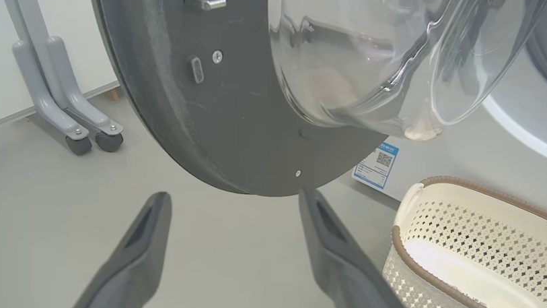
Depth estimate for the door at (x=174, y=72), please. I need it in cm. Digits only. 16.9
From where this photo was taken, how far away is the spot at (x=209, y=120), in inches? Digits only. 8.0
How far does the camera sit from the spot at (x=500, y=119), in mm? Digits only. 502
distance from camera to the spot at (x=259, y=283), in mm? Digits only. 541
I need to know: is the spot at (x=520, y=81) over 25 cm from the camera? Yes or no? Yes
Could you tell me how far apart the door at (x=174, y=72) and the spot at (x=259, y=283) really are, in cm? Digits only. 44.8
